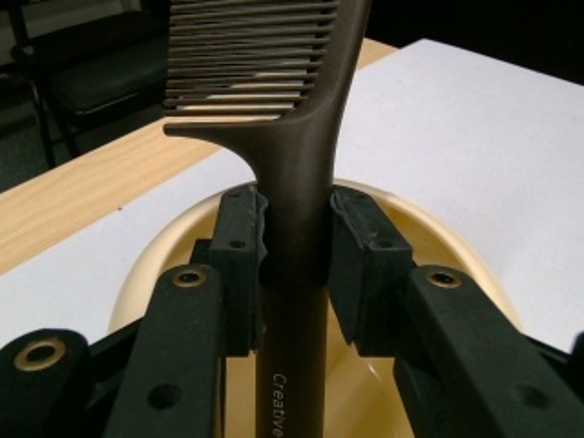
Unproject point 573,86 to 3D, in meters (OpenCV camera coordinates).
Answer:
(0.272, -0.128, 0.399)

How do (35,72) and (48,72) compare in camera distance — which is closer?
(35,72)

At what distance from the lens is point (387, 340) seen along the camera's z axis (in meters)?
0.085

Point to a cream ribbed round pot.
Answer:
(154, 265)

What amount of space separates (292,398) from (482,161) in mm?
259

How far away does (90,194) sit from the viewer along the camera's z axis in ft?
0.924

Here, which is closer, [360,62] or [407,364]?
[407,364]

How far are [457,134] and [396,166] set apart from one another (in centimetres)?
7.4

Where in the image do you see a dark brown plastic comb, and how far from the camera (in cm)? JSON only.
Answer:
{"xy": [294, 183], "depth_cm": 9.8}

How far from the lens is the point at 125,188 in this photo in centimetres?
28.7

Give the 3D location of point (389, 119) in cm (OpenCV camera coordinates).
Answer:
(8.1, -8.3, 33.6)

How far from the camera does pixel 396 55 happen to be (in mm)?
428

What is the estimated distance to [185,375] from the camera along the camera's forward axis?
5.2 cm

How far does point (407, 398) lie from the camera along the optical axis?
0.247 ft

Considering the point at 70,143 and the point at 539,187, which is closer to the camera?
the point at 539,187

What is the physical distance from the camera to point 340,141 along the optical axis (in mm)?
311

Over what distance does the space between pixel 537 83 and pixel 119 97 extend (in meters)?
0.737

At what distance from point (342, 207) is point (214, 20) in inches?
2.28

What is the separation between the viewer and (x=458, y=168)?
0.295m
